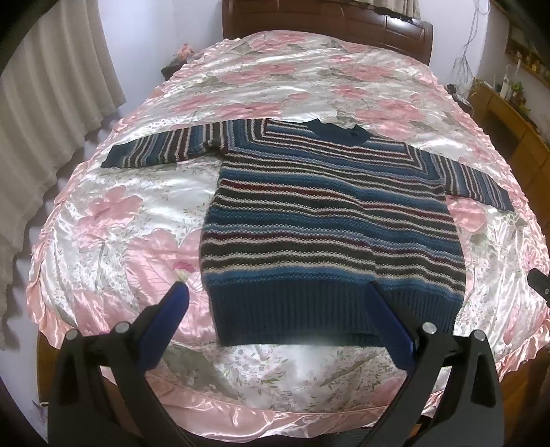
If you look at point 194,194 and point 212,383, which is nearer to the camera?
point 212,383

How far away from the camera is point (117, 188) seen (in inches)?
14.86

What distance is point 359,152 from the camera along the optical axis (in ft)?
1.60

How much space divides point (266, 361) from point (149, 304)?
0.19m

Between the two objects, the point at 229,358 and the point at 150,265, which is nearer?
the point at 229,358

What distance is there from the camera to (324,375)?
0.23 metres

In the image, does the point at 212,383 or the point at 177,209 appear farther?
the point at 177,209

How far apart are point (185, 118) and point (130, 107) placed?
3.436 ft

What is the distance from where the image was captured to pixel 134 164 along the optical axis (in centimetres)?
42.3

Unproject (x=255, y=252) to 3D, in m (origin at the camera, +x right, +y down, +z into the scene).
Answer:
(-0.030, 0.039, 0.311)

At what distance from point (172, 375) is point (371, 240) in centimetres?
38.3

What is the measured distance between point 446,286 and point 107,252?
610mm

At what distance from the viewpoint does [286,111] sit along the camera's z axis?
1.911 feet

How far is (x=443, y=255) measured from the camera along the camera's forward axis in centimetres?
30.3

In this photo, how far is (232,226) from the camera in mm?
333

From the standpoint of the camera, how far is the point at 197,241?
32.5 cm

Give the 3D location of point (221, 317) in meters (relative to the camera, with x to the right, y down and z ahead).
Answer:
(-0.073, 0.122, 0.257)
